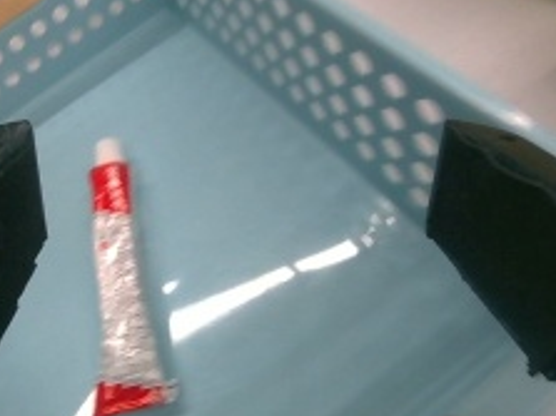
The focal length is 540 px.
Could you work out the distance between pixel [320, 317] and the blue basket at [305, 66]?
3.9 inches

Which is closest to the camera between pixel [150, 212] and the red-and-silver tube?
the red-and-silver tube

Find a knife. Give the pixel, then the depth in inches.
not found

